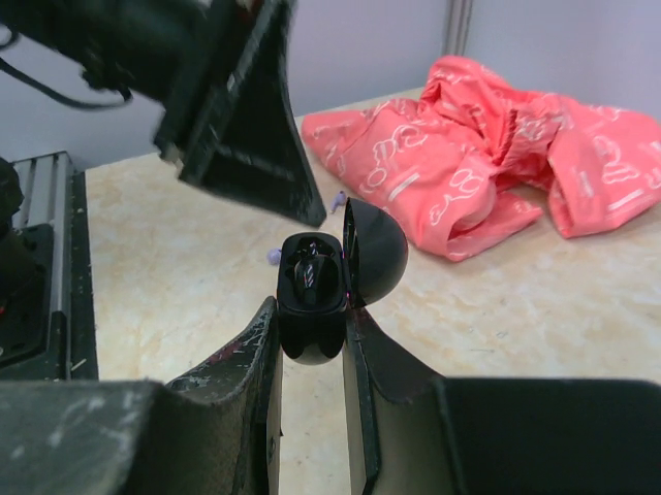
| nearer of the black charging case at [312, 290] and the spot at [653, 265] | the black charging case at [312, 290] |
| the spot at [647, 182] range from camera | 41.5 cm |
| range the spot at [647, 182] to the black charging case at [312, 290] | 45.9 cm |
